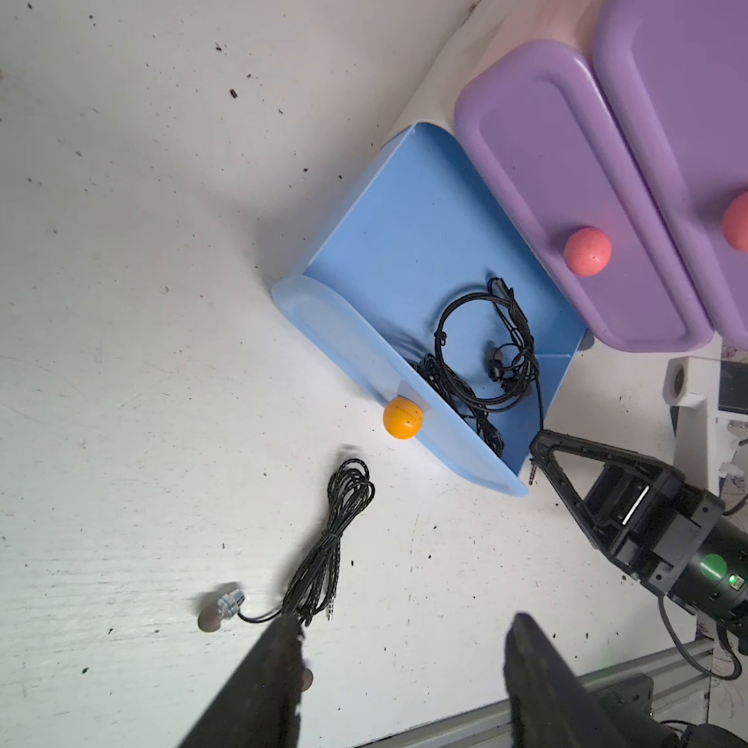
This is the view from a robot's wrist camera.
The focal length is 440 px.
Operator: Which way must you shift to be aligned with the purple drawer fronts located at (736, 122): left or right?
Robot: right
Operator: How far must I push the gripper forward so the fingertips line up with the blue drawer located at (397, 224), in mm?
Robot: 234 mm
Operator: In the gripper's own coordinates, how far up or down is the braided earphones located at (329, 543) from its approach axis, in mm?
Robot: down by 110 mm
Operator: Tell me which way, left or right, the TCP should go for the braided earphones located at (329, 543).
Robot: left
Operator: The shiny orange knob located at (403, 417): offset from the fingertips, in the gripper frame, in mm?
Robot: left by 1 mm, then down by 40 mm, then forward by 152 mm
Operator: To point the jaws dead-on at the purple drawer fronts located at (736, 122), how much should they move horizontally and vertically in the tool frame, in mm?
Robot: right by 118 mm, then up by 96 mm
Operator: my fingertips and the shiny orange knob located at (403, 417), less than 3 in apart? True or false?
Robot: false
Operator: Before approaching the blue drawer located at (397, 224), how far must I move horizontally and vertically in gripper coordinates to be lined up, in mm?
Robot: left by 5 mm, then up by 47 mm
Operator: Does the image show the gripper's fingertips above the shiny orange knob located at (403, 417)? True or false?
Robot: false
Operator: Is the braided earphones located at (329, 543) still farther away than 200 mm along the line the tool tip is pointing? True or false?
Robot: false
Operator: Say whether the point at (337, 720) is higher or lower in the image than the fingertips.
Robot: lower
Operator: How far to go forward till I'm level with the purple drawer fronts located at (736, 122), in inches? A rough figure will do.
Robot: 5 in
